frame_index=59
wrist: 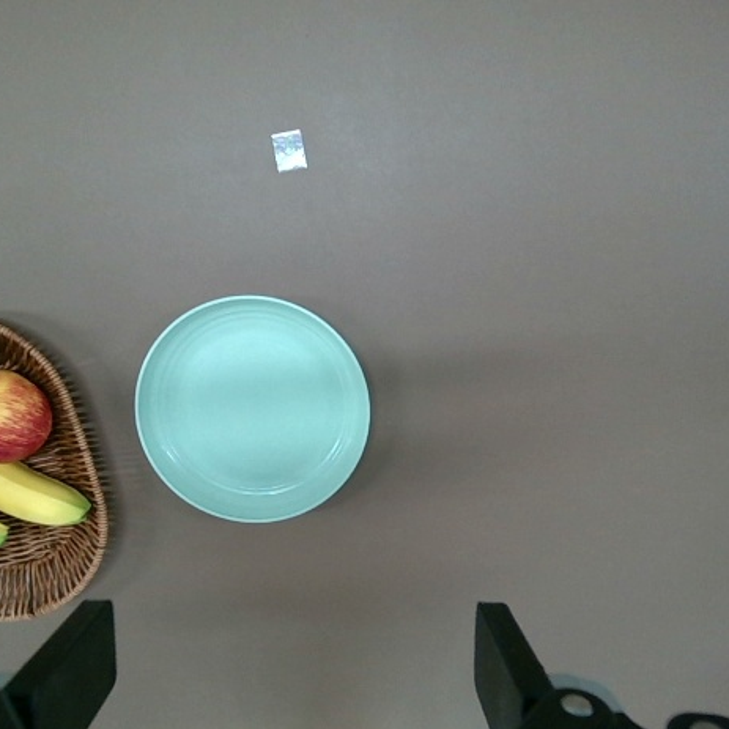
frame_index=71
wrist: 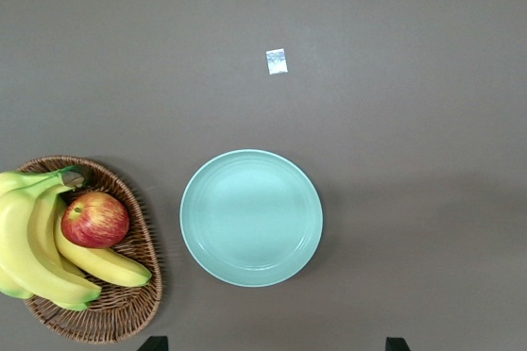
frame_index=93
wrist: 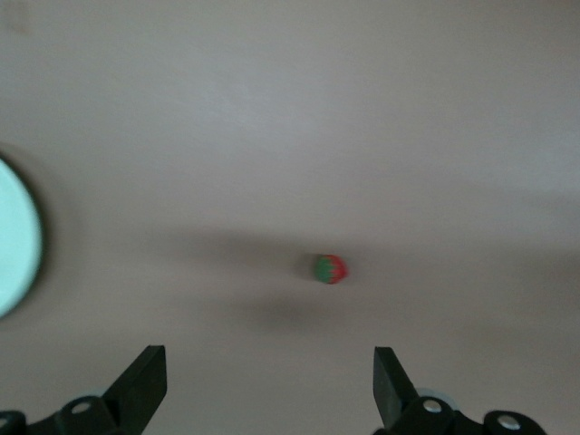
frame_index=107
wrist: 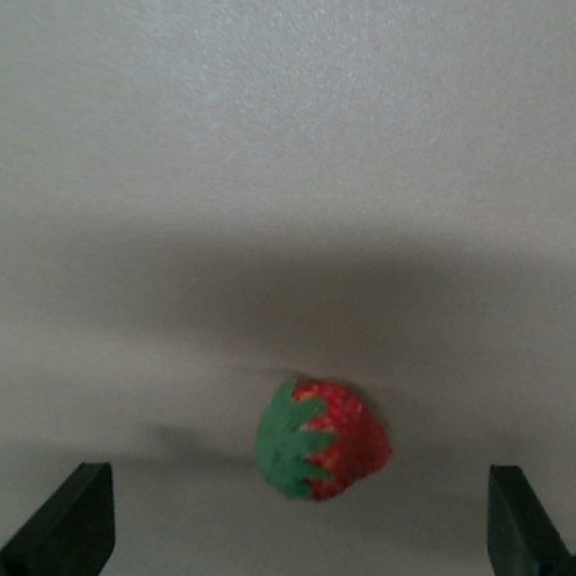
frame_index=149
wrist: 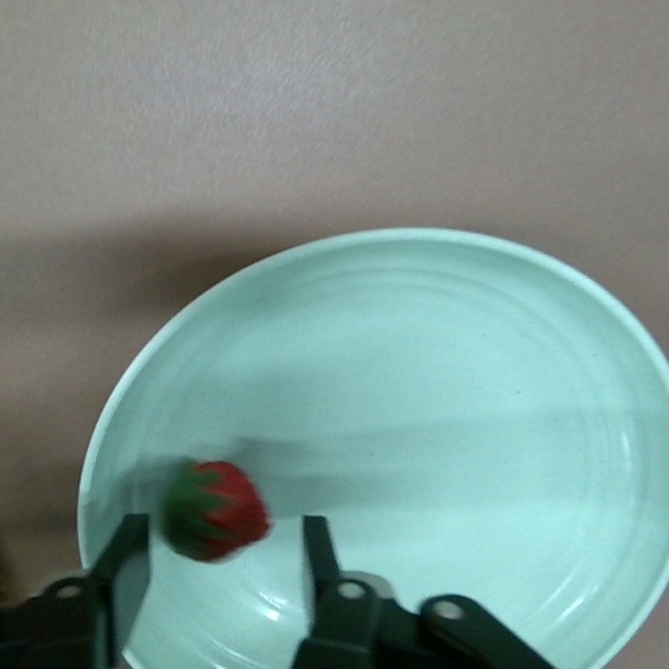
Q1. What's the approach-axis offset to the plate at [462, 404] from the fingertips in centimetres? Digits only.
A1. 2.1

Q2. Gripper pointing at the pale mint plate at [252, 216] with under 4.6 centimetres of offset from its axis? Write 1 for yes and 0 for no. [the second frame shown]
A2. 0

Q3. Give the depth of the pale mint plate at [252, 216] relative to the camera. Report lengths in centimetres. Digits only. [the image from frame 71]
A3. 52.6

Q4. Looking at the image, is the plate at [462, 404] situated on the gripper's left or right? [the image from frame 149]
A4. right

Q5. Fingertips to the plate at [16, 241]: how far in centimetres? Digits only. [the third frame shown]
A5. 31.7

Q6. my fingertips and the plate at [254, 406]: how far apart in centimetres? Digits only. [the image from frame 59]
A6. 37.6

